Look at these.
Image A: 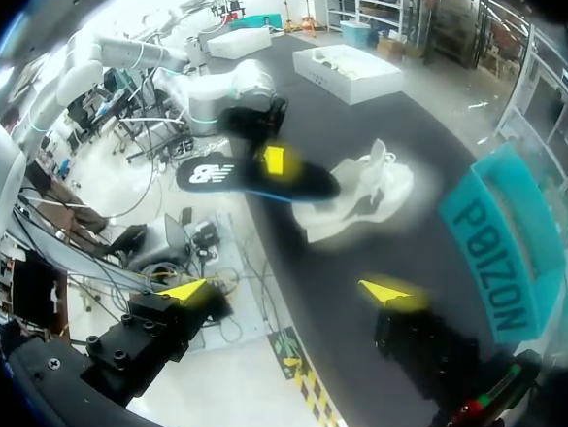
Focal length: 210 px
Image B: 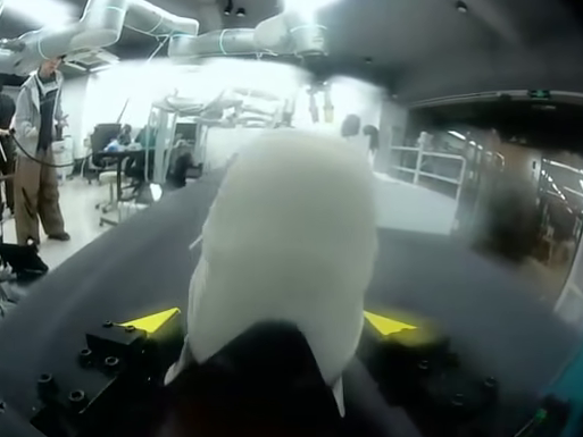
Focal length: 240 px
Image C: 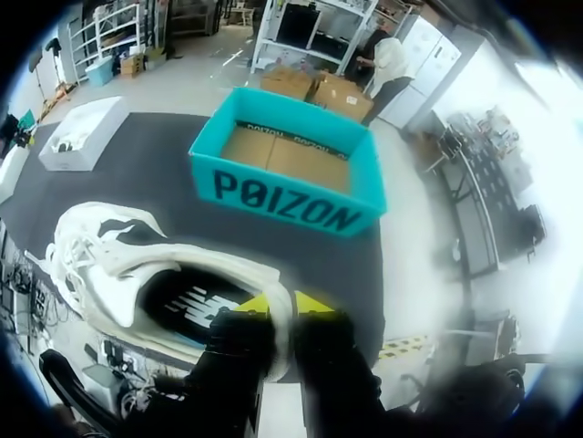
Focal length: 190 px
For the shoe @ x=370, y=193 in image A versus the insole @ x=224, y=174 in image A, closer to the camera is the insole.
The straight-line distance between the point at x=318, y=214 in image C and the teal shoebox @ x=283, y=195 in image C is 3.6 inches.
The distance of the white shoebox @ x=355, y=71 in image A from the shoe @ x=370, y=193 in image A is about 19.9 inches.
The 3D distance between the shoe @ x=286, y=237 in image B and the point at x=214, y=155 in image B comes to 170.1 inches.
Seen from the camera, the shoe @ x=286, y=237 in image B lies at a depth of 2.6 inches.
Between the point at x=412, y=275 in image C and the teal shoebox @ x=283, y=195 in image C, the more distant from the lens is the point at x=412, y=275 in image C.
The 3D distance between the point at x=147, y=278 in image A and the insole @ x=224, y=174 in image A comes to 36.8 inches.
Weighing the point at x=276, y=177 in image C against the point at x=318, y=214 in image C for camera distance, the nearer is the point at x=276, y=177 in image C.
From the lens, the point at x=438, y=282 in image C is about 57.8 inches away.
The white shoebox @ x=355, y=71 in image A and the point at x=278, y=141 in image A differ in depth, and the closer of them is the point at x=278, y=141 in image A.
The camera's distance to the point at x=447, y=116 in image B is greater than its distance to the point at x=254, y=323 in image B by 154.3 inches.
